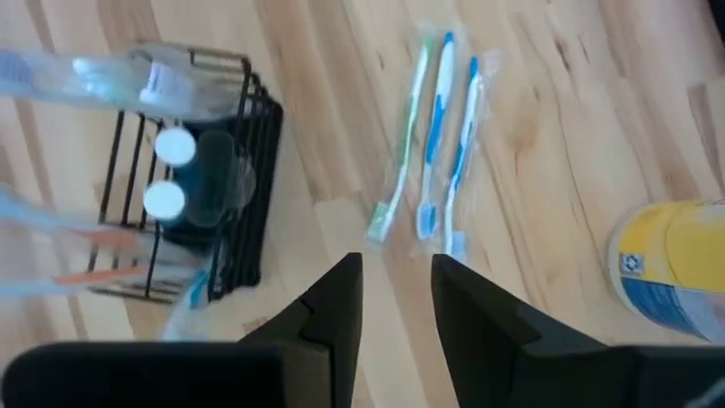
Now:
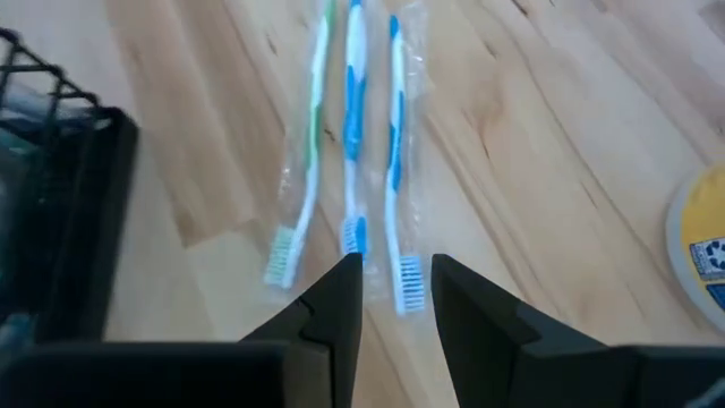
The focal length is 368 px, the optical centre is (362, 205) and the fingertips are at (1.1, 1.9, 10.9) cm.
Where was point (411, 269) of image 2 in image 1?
[457, 242]
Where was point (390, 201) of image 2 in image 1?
[451, 198]
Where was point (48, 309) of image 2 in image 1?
[232, 239]
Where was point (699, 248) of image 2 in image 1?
[623, 256]
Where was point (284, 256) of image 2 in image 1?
[381, 222]
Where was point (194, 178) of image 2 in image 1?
[320, 157]
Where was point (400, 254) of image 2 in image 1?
[452, 232]
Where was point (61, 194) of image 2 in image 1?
[245, 161]
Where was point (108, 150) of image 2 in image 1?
[270, 131]
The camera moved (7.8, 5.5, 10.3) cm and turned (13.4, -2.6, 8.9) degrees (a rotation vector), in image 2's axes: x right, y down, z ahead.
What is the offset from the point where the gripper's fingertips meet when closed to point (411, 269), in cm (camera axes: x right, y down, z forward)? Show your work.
Same point in image 1: (457, 242)
Lens distortion: small
With the camera's turn undone = (457, 242) rotated by (-13.4, 2.6, -8.9) degrees = (492, 316)
Shift in x = 492 − 411 = 81 px
Pixels from centre = 492 − 362 = 130 px
Depth = (focal length × move right − pixels from centre × move ahead) ÷ shift = (368 × 7.8 − 130 × 10.3) ÷ 81 = (2870.4 − 1339) ÷ 81 = 1531.4 ÷ 81 = 18.9 cm
Right of the camera = (x − centre x) × depth ÷ focal length = (411 − 362) × 18.9 ÷ 368 = 2.5 cm
Down from the camera = (y − centre y) × depth ÷ focal length = (269 − 205) × 18.9 ÷ 368 = 3.3 cm
From the fingertips = (right, down, depth) − fingertips = (2.5, 3.3, 18.9) − (1.1, 1.9, 10.9) = (1.4, 1.4, 8.0) cm
Would the fingertips close on that exact spot? no
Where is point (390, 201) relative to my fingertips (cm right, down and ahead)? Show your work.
Same point in image 1: (451, 198)
Lens distortion: small
With the camera's turn undone = (451, 198) rotated by (-13.4, 2.6, -8.9) degrees = (475, 270)
Shift in x = 475 − 390 = 85 px
Pixels from centre = 475 − 362 = 113 px
Depth = (focal length × move right − pixels from centre × move ahead) ÷ shift = (368 × 7.8 − 113 × 10.3) ÷ 85 = (2870.4 − 1163.9) ÷ 85 = 1706.5 ÷ 85 = 20.1 cm
Right of the camera = (x − centre x) × depth ÷ focal length = (390 − 362) × 20.1 ÷ 368 = 1.5 cm
Down from the camera = (y − centre y) × depth ÷ focal length = (201 − 205) × 20.1 ÷ 368 = -0.2 cm
From the fingertips = (right, down, depth) − fingertips = (1.5, -0.2, 20.1) − (1.1, 1.9, 10.9) = (0.4, -2.1, 9.2) cm
Would the fingertips close on that exact spot? no
